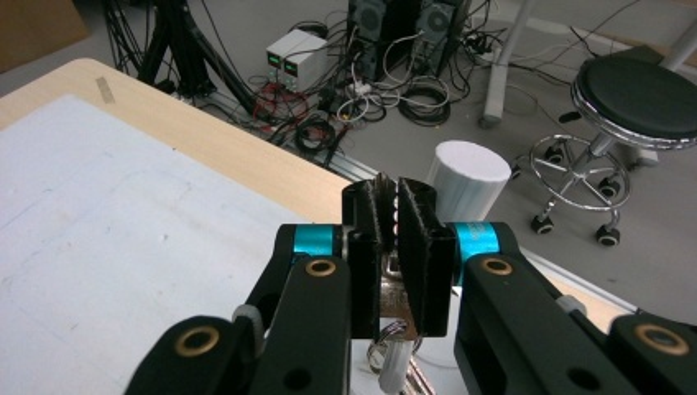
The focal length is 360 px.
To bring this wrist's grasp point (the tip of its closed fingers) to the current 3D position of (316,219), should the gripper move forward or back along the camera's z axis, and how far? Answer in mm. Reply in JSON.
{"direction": "forward", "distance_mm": 282}

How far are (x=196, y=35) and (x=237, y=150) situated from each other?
0.97m

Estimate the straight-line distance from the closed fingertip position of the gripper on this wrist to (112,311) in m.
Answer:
0.31

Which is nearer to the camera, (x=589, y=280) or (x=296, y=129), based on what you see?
(x=589, y=280)

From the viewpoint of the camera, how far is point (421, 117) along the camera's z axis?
59.00 inches

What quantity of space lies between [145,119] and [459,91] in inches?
57.04

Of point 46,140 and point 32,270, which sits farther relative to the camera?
point 46,140

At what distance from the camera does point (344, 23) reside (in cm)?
197.4

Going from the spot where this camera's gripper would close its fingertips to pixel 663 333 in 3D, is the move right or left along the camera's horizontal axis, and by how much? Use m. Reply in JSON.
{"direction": "right", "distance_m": 0.038}

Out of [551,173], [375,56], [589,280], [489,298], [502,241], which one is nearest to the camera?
[489,298]

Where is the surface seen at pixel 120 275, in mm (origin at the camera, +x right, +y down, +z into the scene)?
(-213, 74, 332)

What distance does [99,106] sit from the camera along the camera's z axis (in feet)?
1.61

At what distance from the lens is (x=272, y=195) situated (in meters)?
0.41

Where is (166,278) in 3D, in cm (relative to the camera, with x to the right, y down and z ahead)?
(-17.0, 7.7, 33.4)

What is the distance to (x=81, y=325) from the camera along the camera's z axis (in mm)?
304

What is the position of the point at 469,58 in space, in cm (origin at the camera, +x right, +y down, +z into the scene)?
(61.4, -70.2, 180.5)

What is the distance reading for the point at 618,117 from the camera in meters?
0.85

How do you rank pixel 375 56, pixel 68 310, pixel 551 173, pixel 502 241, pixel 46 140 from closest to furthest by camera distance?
pixel 502 241 < pixel 68 310 < pixel 46 140 < pixel 551 173 < pixel 375 56

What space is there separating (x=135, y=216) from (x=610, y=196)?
1.46 meters

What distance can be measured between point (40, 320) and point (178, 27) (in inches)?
43.41

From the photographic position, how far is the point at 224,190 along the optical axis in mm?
397

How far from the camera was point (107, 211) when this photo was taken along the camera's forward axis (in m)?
0.37

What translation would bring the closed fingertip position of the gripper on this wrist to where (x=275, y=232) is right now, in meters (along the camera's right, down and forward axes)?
(-0.084, 0.030, 0.257)

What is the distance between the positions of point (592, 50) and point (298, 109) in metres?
1.58

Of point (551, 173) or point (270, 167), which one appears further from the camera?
point (551, 173)

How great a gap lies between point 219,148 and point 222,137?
2.1cm

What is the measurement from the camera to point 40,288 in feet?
1.05
